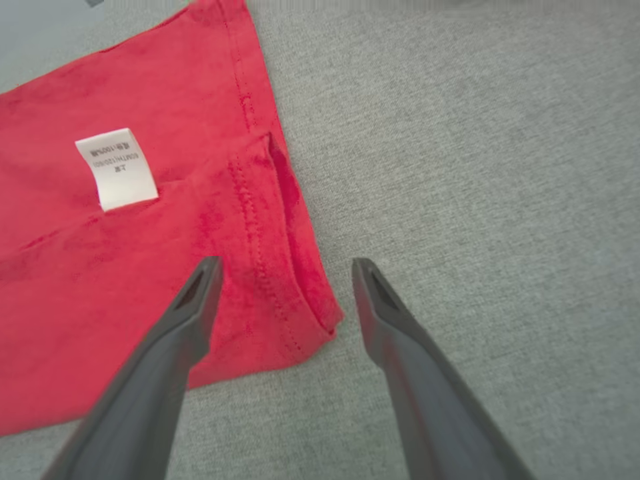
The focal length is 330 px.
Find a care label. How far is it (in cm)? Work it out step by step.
Location: (116, 169)
Opposite edges: (103, 133), (132, 203)
Size in pixels = √((132 − 103)² + (203 − 133)²) = 76 px
Physical size ≈ 3.3 cm
Depth = focal length × physical size / size in pixels = 330 × 3.3 / 76 = 14.3 cm
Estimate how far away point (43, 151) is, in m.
0.207
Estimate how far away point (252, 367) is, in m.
0.128
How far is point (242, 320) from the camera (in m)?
0.129
